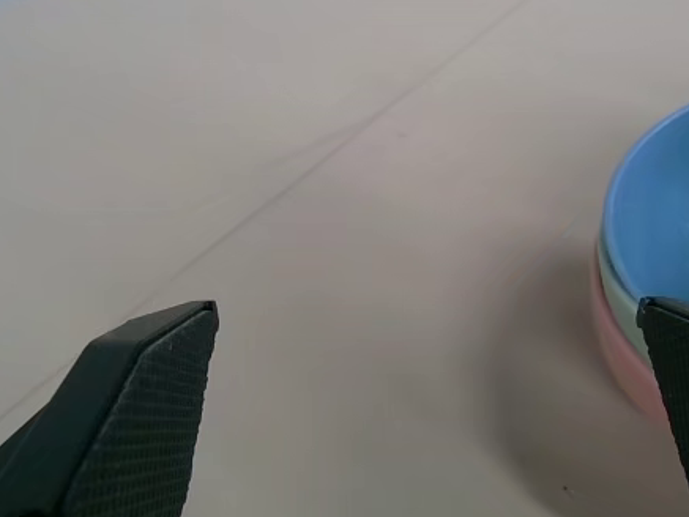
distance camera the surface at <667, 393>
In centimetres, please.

That's 9.2 centimetres.

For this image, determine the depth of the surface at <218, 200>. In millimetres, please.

Its depth is about 345 millimetres.

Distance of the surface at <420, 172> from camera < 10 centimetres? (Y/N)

N

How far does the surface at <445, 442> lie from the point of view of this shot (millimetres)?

231 millimetres or so.

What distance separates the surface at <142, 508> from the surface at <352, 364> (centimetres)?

Close to 19.1 centimetres.

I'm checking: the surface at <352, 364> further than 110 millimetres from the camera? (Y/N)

Y

